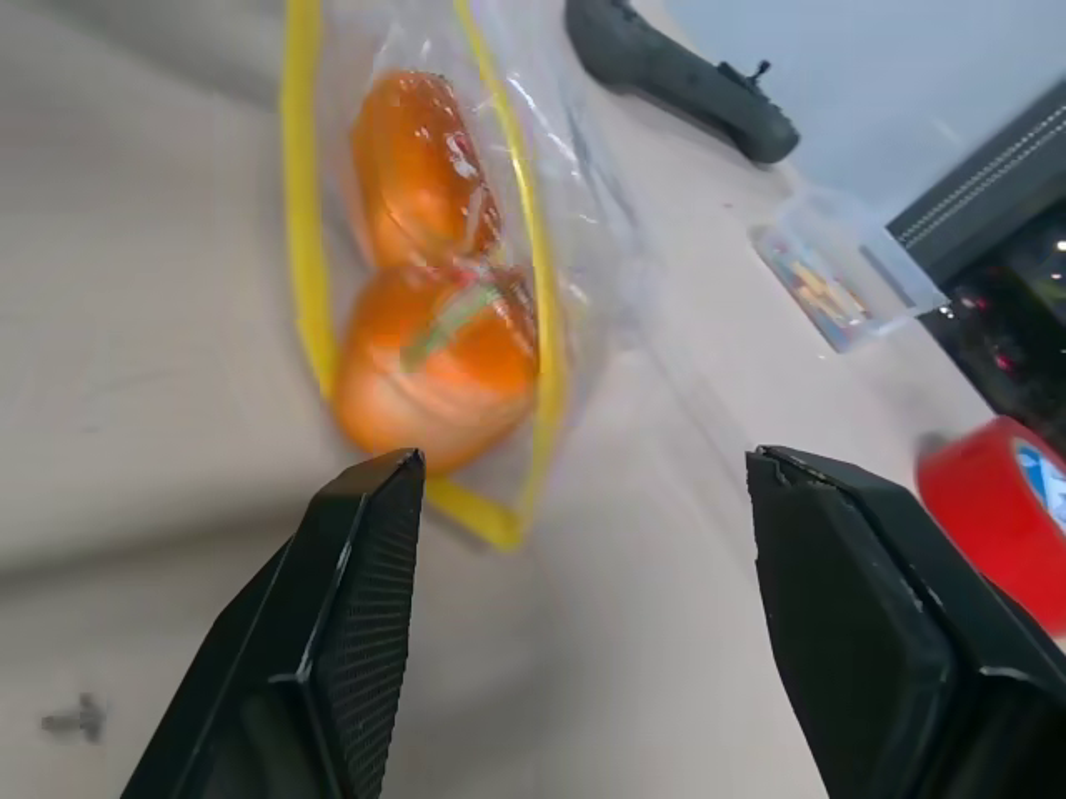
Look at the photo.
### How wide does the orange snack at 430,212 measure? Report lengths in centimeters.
Around 2.8 cm.

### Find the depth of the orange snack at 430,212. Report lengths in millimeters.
Around 144 mm.

